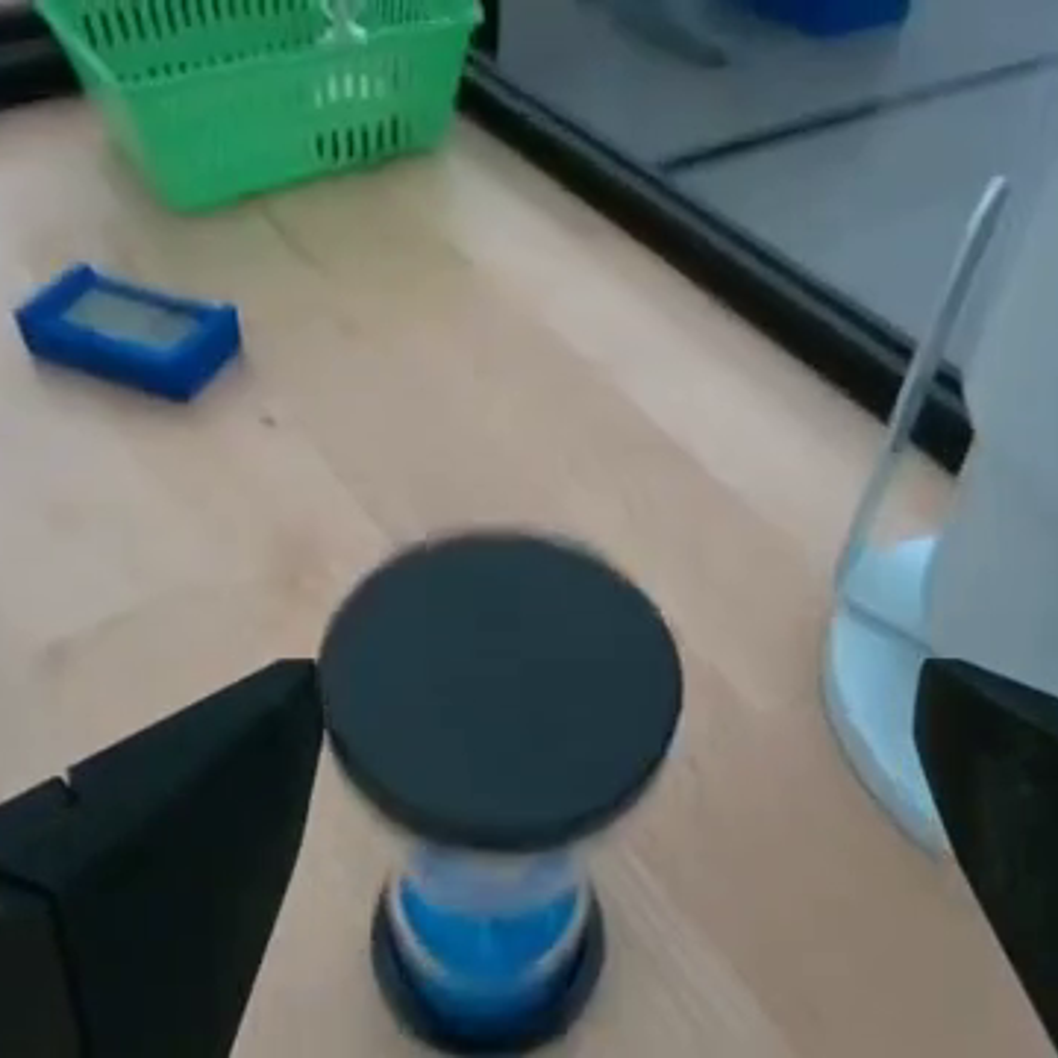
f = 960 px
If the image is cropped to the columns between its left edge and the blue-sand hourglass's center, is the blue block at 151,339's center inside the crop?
yes
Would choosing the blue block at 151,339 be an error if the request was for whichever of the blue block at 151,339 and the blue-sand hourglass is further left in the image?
no
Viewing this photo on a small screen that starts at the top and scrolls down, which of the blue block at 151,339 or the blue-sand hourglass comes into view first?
the blue block
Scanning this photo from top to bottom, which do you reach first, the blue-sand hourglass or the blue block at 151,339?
the blue block
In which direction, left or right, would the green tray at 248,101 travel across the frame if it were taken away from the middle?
left
